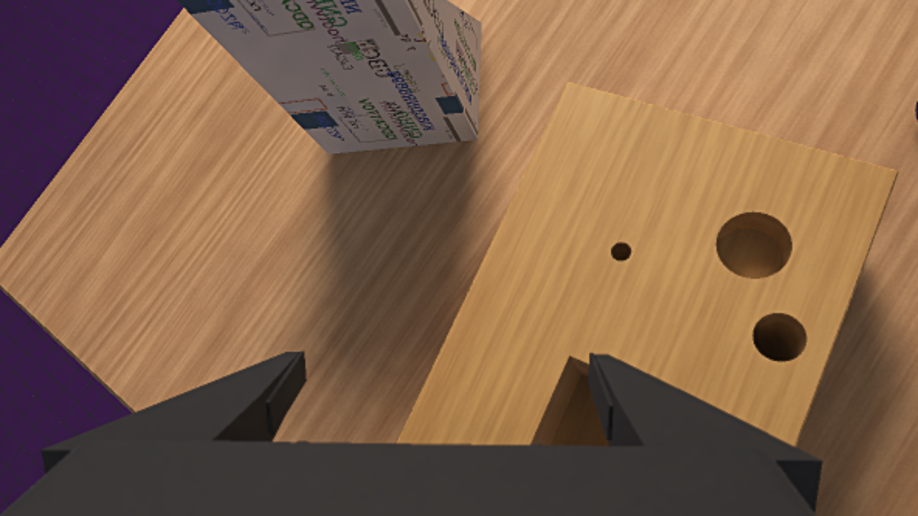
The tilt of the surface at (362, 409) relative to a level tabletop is 0°.
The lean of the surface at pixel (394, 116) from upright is 0°.
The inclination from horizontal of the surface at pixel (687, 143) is 0°.
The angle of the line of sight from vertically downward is 24°.
